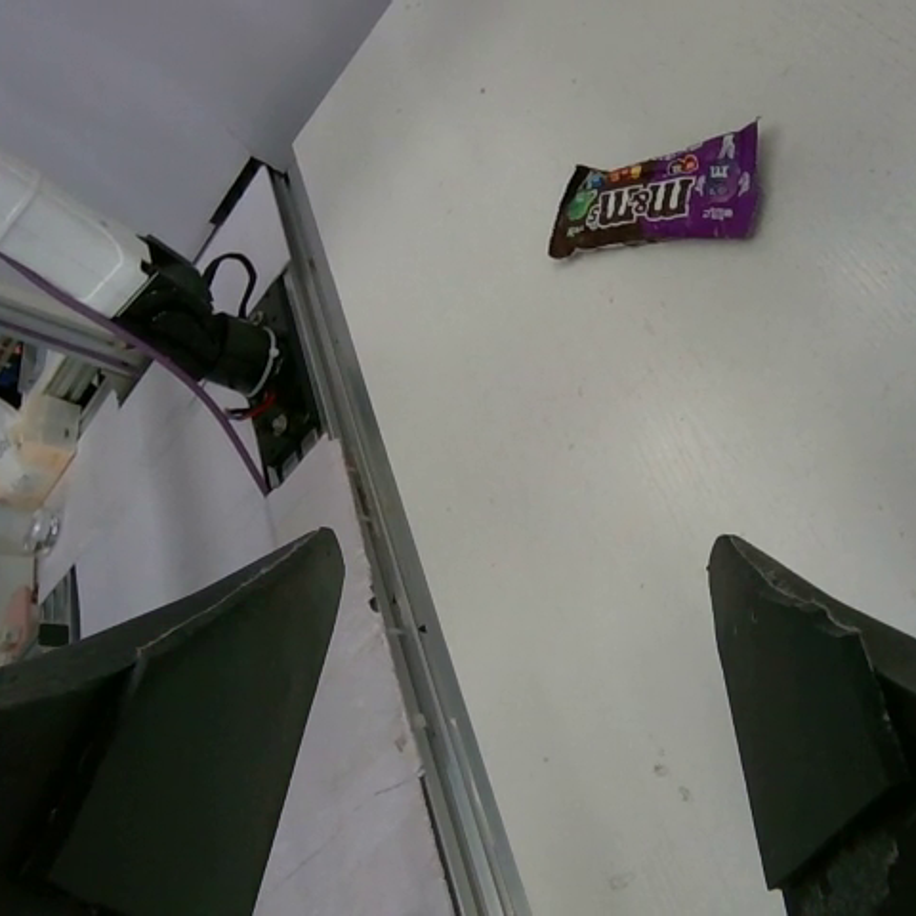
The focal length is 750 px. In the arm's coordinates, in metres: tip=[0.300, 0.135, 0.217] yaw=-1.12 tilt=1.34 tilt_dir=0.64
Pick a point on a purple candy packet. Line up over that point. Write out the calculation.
Purple candy packet: at (697, 191)
Spot straight below the gripper: (854, 663)
Error right in the image ≈ -0.040 m
Error up in the image ≈ 0.245 m
Image right, in the arm's axes = (cos(yaw), sin(yaw)) = (cos(-1.12), sin(-1.12)) = (0.436, -0.900)
Image up, in the arm's axes = (-sin(yaw), cos(yaw)) = (0.900, 0.436)
Move = error right · image right + error up · image up = -0.040 · (0.436, -0.900) + 0.245 · (0.900, 0.436) = (0.203, 0.143) m
Goal = tip + move = (0.300, 0.135) + (0.203, 0.143) = (0.503, 0.278) m
Distance to move = √(0.203² + 0.143²) = 0.248 m
Lined up before the move (within 0.02 m)? 0.248 ≥ 0.02, so no
